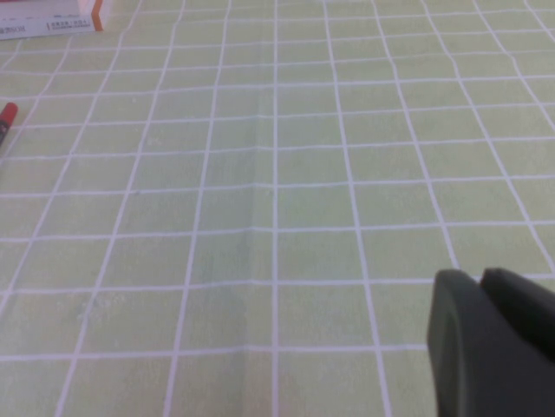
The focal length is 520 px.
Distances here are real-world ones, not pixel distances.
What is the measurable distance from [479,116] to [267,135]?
15.2 centimetres

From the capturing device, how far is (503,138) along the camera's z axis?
0.357m

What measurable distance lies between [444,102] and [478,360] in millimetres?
355

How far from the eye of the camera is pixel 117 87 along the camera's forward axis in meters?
0.433

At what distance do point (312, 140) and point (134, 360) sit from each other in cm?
19.3

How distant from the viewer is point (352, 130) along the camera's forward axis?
1.222 feet

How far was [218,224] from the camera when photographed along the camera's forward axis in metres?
0.311

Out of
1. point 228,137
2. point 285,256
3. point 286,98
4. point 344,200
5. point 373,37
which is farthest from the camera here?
point 373,37

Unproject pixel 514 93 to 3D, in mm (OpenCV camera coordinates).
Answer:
(183, -91, 397)

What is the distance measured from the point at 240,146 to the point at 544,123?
212 mm

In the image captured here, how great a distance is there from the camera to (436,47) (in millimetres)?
454

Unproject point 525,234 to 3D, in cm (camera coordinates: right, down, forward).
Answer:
(14.2, 1.1, 29.4)

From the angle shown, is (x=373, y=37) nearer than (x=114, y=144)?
No

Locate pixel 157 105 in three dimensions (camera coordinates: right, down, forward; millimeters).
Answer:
(-88, -85, 411)

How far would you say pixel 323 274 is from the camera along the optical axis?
0.918 ft

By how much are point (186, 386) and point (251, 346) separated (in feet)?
0.115

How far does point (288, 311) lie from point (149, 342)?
6.9cm

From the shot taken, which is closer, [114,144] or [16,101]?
[114,144]

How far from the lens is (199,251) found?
29.7 cm

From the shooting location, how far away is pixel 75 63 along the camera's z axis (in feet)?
1.532

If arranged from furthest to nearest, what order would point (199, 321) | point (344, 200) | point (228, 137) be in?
point (228, 137)
point (344, 200)
point (199, 321)

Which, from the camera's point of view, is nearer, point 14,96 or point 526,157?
point 526,157

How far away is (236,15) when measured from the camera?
1.712 ft
